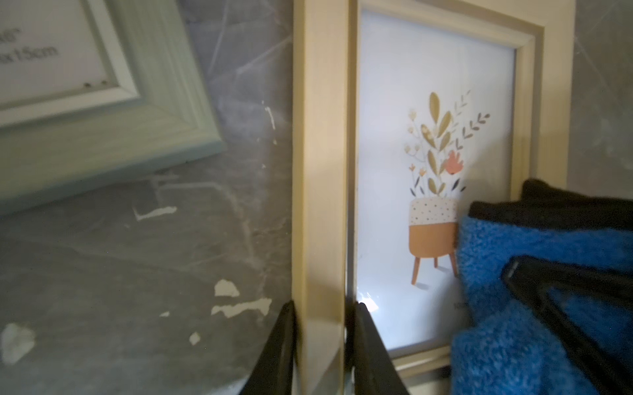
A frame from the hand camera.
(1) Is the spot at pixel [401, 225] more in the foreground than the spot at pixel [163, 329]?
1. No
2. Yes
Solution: 1
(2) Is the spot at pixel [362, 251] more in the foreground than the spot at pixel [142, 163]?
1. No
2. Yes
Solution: 1
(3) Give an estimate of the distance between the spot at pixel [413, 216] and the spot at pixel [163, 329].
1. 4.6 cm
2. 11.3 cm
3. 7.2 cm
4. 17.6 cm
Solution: 2
